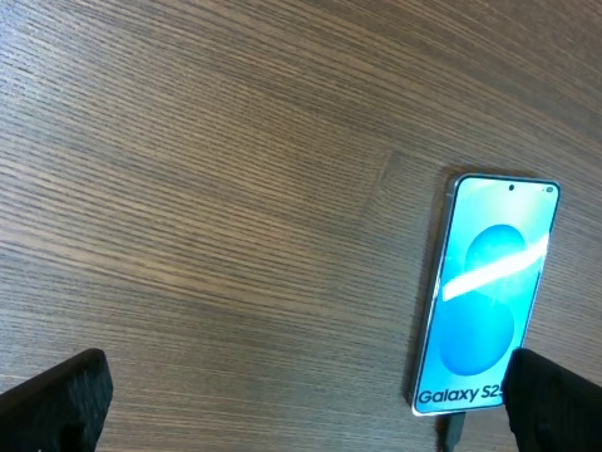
The estimate for the length of the phone is 14.4 centimeters.
